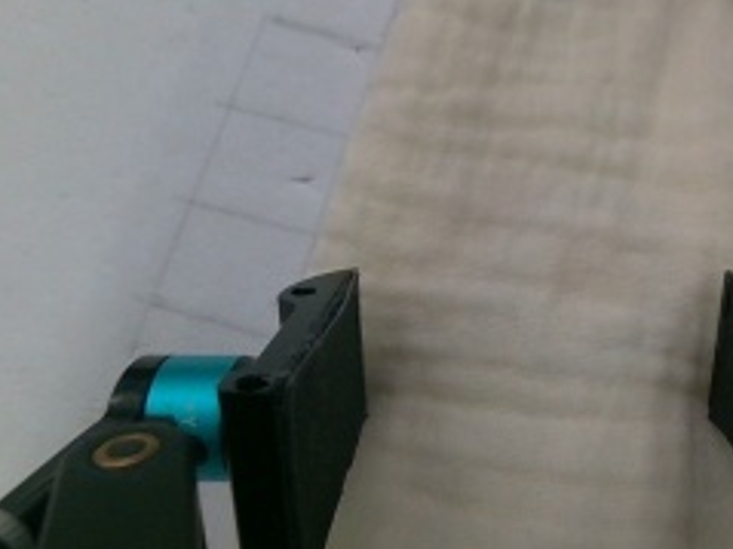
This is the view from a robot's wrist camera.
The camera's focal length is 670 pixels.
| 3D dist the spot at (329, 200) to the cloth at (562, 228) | 5 cm |
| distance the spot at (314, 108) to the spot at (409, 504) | 8 cm |
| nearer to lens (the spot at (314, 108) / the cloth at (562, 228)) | the cloth at (562, 228) |
